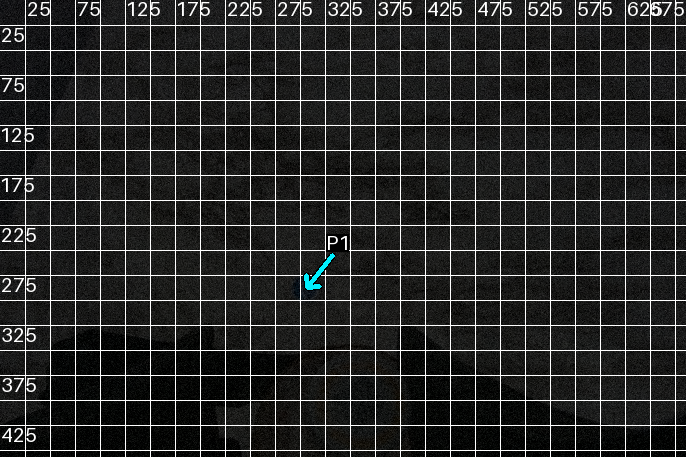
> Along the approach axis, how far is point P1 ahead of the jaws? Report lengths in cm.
About 19.4 cm
